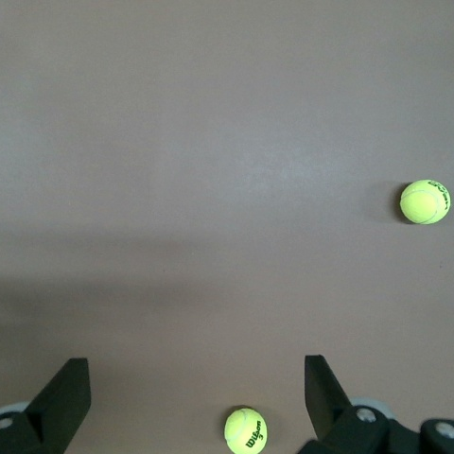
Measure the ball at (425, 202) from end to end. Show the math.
Real size ≈ 6.4 cm
Edge pixels: (425, 180), (425, 223)
Size in pixels = 223 - 180 = 43 px
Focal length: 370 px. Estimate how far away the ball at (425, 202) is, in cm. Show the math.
Depth = focal length × real size / size in pixels = 370 × 6.4 / 43 = 55.1 cm
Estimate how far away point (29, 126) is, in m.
0.559
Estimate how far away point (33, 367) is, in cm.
60.0
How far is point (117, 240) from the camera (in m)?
0.578
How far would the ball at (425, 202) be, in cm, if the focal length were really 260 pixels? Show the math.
Depth = focal length × real size / size in pixels = 260 × 6.4 / 43 = 38.7 cm
